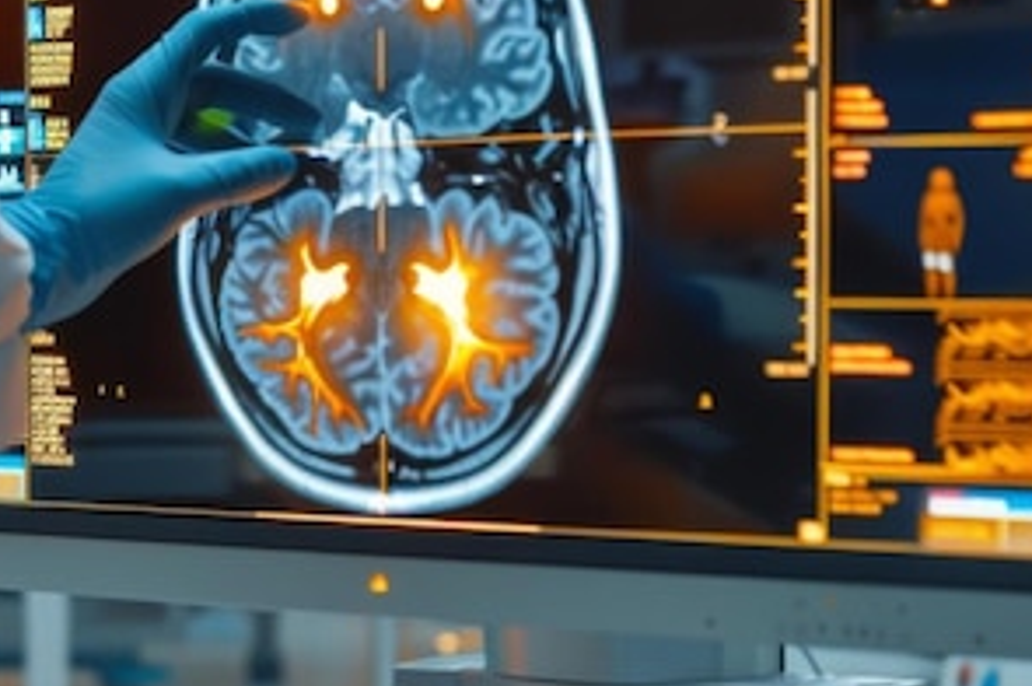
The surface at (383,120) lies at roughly 6.1 feet from the camera.
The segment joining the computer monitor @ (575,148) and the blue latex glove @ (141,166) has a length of 0.7 feet.
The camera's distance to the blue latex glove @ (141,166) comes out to 6.2 feet.
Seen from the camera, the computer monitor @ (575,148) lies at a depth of 5.9 feet.
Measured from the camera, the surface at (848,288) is 5.7 feet away.
